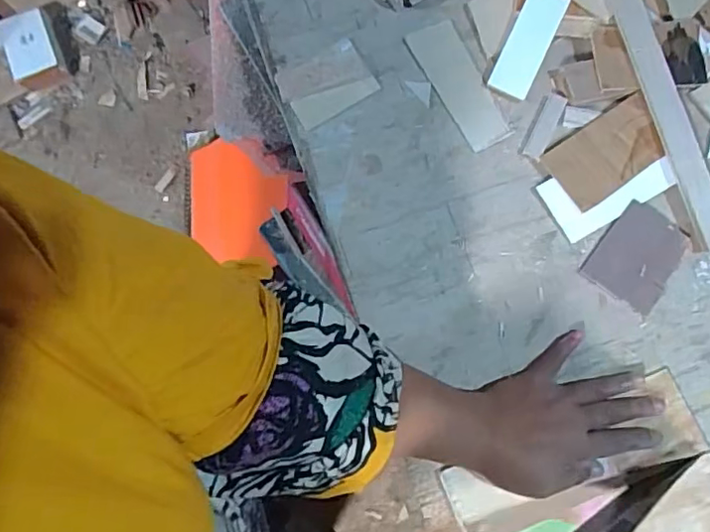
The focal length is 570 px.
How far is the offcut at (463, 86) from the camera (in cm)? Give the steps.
Edge pixels: (424, 26), (493, 145)
Actual size ≈ 14.6 cm
Apparent size = √((493 − 424)² + (145 − 26)²) = 138 px
Distance = focal length × actual size / apparent size = 570 × 14.6 / 138 = 60.3 cm
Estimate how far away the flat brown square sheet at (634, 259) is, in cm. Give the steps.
Edge pixels: (665, 215), (610, 296)
Actual size ≈ 9.3 cm
Apparent size = √((665 − 610)² + (296 − 215)²) = 98 px
Distance = focal length × actual size / apparent size = 570 × 9.3 / 98 = 54.1 cm
